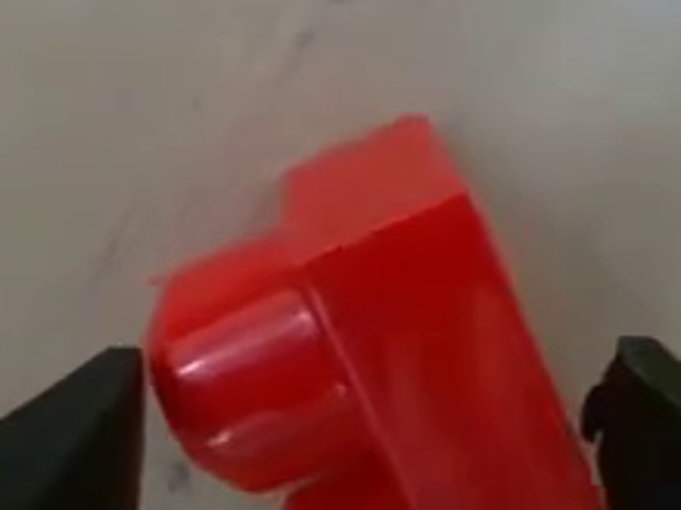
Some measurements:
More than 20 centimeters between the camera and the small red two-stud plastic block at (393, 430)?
No
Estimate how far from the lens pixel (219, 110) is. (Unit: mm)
It's 120 millimeters away.
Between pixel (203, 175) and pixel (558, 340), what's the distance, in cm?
approx 5.2 centimeters
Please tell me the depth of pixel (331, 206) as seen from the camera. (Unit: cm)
Somewhere near 10.2 centimeters.
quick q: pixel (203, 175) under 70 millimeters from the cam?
No
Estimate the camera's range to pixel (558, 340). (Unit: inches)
Maybe 5.4 inches.
